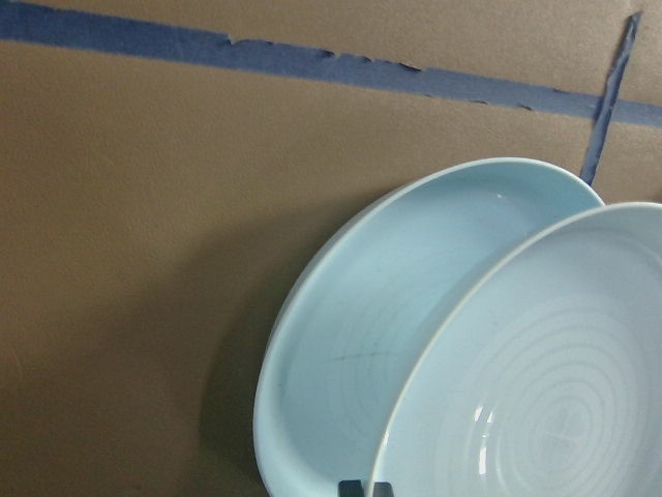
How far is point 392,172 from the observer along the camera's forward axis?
0.18m

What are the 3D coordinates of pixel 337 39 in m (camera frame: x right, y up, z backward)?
(0.002, 0.071, -0.160)

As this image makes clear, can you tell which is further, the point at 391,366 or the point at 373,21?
the point at 391,366

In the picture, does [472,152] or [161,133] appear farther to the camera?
[472,152]

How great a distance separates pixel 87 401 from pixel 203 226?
0.234ft

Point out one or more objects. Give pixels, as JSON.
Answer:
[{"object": "held plate", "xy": [538, 384]}]

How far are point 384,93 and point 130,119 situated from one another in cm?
8.5

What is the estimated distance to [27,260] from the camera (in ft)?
0.47

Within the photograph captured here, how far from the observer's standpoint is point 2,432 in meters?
0.16

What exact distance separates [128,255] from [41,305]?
29 mm

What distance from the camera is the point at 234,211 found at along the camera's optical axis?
0.16m

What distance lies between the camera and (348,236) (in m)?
0.18

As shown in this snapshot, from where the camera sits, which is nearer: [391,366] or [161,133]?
[161,133]

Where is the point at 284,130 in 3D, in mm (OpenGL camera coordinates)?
(-15, 42, -162)

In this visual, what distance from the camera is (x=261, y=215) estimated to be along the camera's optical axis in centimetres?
16.8

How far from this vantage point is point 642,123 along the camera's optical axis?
23.0 centimetres

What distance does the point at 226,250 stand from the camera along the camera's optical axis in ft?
0.55

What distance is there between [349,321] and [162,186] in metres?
0.09
